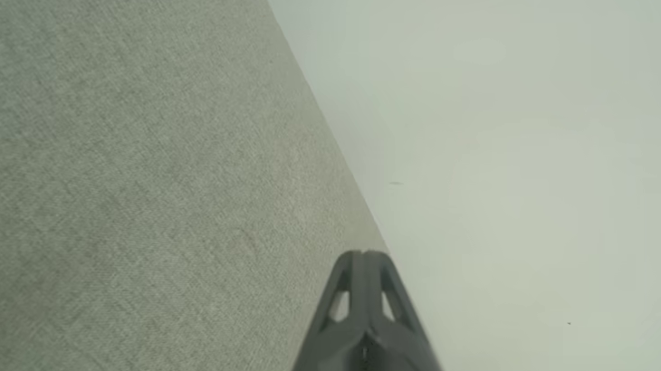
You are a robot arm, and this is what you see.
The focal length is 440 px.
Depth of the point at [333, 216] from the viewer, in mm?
379
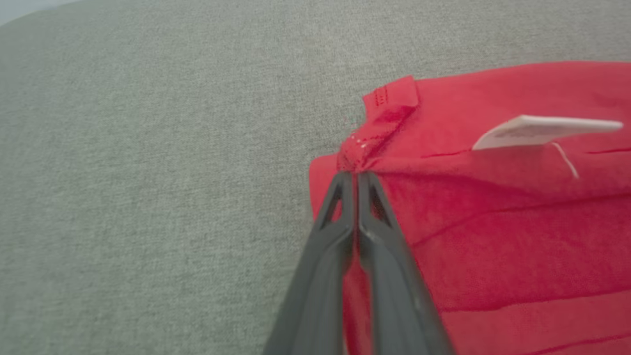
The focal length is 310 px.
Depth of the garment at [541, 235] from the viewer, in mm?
111
